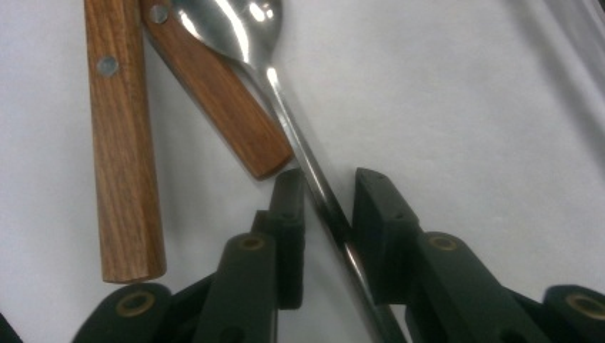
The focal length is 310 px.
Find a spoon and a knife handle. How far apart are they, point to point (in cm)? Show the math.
Spoon: at (236, 25), depth ≈ 10.0 cm
Knife handle: at (133, 259), depth ≈ 8.6 cm
Offset across the image ≈ 7.7 cm
Depth offset = 10.0 - 8.6 = 1.4 cm
Distance = √(offset across the image² + depth offset²) = √(7.7² + 1.4²) = 7.8 cm
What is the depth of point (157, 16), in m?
0.096
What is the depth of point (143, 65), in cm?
9.2
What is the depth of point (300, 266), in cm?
7.3
